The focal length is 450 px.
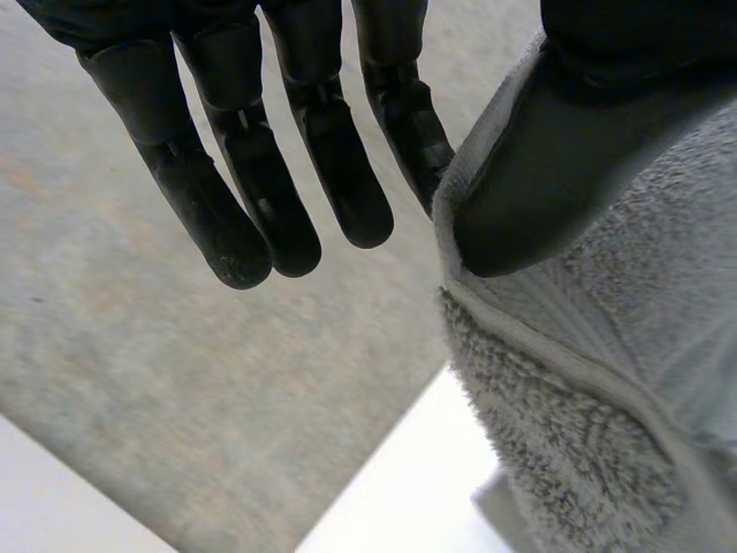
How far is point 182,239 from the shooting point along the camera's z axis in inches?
23.82

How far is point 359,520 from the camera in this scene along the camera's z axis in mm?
546

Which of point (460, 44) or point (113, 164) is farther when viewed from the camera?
point (460, 44)

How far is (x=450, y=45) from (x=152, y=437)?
28.51 inches

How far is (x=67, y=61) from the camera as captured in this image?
584 millimetres

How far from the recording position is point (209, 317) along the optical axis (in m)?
0.608

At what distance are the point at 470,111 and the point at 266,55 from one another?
0.323 m

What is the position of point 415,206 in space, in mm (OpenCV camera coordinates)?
(69, -112, 689)

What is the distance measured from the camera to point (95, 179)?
583mm

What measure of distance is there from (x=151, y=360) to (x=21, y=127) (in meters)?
0.336

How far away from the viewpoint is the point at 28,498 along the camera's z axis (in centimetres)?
53.4

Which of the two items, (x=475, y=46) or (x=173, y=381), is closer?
(x=173, y=381)

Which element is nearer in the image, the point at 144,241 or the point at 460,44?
the point at 144,241

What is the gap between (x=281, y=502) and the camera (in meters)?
0.619

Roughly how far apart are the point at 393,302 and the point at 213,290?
0.254 metres

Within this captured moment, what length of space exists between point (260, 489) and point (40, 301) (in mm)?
373

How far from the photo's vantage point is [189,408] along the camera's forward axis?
0.596m

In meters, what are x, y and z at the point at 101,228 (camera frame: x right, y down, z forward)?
(-0.347, -0.067, 0.582)

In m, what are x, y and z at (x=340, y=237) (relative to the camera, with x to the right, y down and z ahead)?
(-0.043, -0.062, 0.658)

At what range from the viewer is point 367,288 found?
0.664 m

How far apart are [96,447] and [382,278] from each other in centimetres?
43.6
